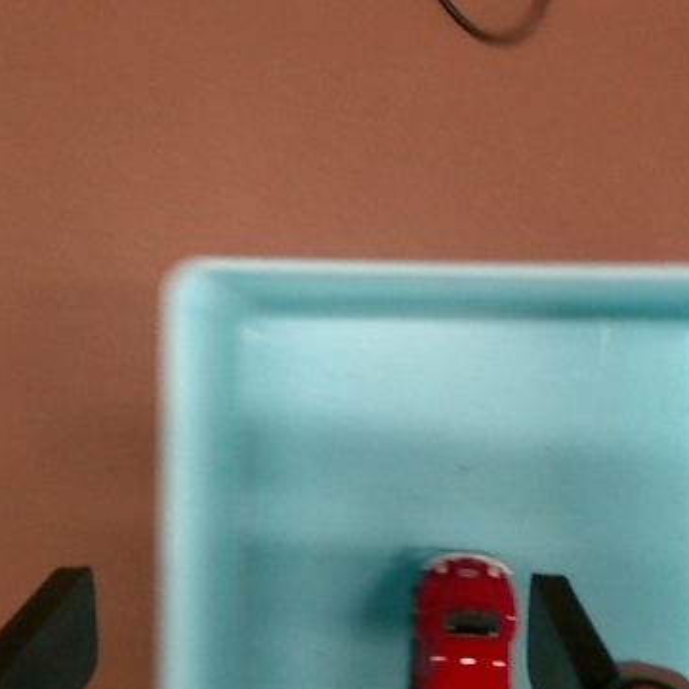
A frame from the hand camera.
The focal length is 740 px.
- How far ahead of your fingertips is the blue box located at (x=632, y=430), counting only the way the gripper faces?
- Around 19 cm.
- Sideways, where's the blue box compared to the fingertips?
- Right: 14 cm.
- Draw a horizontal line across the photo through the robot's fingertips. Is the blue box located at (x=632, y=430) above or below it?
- Above.
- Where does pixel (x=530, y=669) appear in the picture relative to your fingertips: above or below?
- Below.
